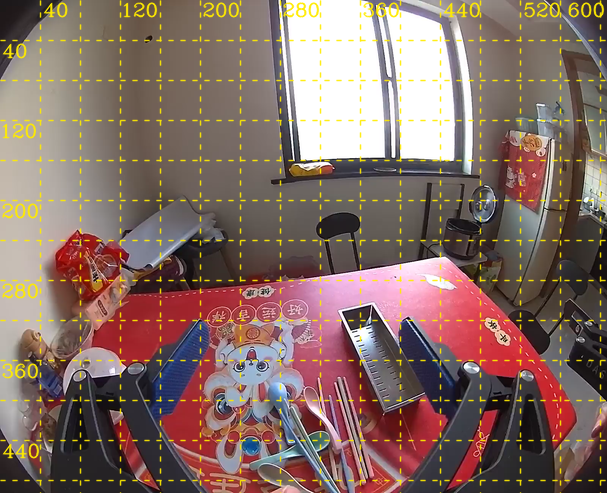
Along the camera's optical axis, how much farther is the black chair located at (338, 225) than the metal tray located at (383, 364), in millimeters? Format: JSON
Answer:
{"estimate_mm": 734}
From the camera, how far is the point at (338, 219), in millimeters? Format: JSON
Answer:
{"estimate_mm": 1169}
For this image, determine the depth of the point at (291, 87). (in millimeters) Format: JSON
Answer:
{"estimate_mm": 1122}
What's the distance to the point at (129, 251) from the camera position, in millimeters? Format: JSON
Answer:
{"estimate_mm": 847}
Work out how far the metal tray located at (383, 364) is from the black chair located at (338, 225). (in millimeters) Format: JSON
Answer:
{"estimate_mm": 826}
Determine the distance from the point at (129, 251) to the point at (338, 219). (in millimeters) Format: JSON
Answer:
{"estimate_mm": 1032}
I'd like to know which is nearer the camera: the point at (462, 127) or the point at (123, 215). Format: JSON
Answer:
{"estimate": "point at (123, 215)"}
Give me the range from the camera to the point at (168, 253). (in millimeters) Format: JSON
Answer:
{"estimate_mm": 899}
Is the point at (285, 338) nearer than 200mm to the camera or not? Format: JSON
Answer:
{"estimate": false}
